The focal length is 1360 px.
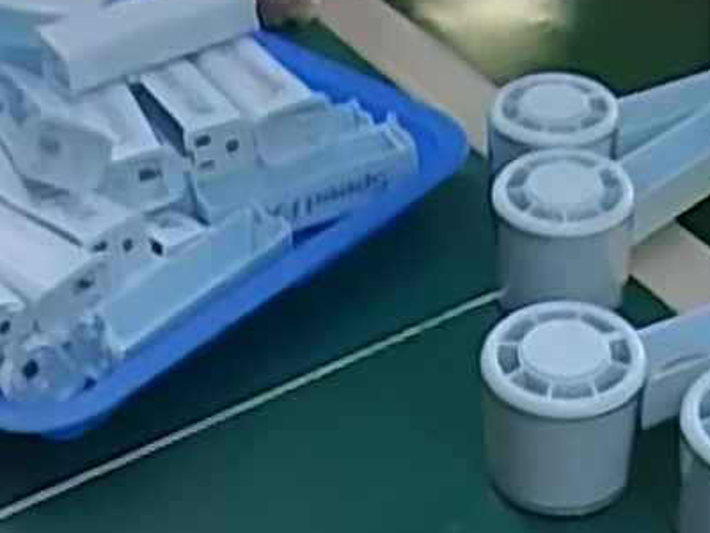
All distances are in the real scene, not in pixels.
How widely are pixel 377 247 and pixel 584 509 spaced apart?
16.8 centimetres

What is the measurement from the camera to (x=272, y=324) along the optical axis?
0.566 meters

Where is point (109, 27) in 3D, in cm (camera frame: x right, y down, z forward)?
(-11.8, -11.5, 67.3)

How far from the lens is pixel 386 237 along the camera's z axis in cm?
60.3

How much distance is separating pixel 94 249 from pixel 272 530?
13.5 cm

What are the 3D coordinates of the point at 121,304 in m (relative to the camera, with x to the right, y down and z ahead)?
(-0.092, 0.015, 0.546)

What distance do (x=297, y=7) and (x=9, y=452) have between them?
0.344 metres

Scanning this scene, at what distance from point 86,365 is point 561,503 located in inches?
7.61

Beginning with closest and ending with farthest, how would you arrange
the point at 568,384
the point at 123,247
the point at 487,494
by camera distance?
the point at 568,384 → the point at 487,494 → the point at 123,247

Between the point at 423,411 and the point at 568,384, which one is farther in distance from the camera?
the point at 423,411

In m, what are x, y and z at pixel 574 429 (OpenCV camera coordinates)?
(0.075, 0.055, 0.459)

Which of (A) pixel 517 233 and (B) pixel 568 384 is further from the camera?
(A) pixel 517 233

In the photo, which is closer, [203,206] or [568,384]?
[568,384]

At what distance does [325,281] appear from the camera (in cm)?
58.1

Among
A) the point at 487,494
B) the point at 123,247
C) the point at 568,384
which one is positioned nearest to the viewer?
the point at 568,384

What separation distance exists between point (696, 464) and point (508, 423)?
66mm

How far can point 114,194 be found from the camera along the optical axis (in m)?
0.589

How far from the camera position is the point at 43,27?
2.167ft

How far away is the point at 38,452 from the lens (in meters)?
0.514

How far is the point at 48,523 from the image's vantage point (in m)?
0.510

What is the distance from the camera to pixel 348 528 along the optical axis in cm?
50.9

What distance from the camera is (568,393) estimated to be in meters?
0.456

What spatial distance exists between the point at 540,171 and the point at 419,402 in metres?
0.106
